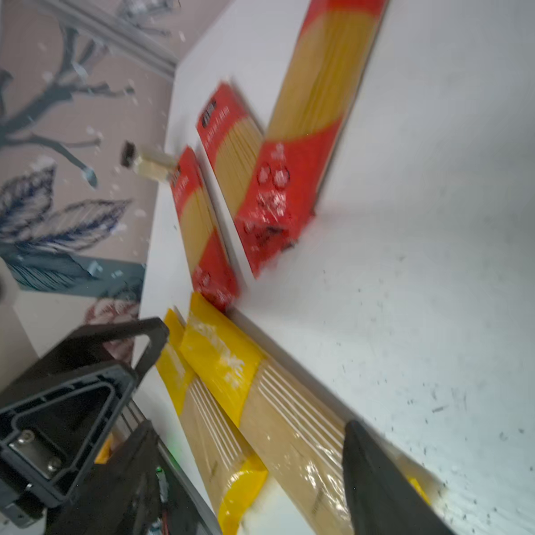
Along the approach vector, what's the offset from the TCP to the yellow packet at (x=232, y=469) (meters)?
0.124 meters
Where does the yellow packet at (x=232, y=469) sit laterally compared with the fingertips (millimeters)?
left 16 millimeters
